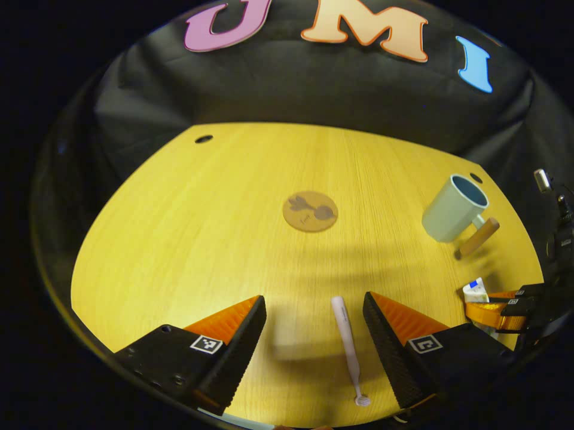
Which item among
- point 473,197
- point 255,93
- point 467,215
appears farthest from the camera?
point 255,93

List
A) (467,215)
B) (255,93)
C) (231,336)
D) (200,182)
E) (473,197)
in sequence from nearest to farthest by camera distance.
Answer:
(231,336)
(467,215)
(473,197)
(200,182)
(255,93)

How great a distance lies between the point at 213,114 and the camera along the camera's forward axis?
0.48m

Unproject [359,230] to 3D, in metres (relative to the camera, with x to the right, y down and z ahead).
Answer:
(0.099, 0.025, 0.248)

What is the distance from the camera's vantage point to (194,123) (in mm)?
509

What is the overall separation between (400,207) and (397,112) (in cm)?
38.6

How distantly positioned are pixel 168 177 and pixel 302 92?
1.336 ft

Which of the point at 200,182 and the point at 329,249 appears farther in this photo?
the point at 200,182

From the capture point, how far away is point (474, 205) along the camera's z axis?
152 mm

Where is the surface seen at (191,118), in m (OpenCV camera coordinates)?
(-0.321, -0.347, 0.488)

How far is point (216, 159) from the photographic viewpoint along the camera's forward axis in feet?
1.27

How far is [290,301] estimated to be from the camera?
7.24 inches

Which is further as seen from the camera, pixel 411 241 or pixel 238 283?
pixel 411 241

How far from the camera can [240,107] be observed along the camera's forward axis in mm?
465

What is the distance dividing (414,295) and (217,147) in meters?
0.51

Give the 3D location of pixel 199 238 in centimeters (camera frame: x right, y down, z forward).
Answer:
(-12.2, 3.6, 24.4)

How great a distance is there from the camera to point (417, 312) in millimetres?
91

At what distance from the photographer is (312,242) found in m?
0.24

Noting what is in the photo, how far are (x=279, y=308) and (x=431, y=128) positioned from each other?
68.8cm

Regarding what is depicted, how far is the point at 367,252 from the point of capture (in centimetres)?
22.2

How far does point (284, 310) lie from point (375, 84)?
59.7 cm

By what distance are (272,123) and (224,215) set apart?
0.40 meters
